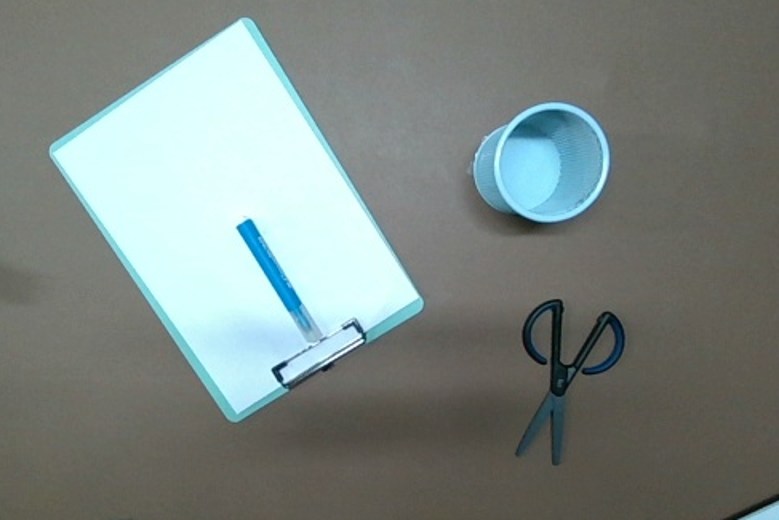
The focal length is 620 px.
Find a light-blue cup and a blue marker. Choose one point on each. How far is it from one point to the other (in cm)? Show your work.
Light-blue cup: pixel (539, 168), depth ≈ 56.7 cm
Blue marker: pixel (261, 253), depth ≈ 56.6 cm
Gap in the image plane ≈ 26.7 cm
Depth gap = 56.7 − 56.6 = 0.1 cm
Straight-line distance = √(gap in the image plane² + depth gap²) = √(26.7² + 0.1²) = 26.7 cm
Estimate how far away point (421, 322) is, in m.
0.59
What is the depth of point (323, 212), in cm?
57.4
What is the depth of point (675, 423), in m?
0.61
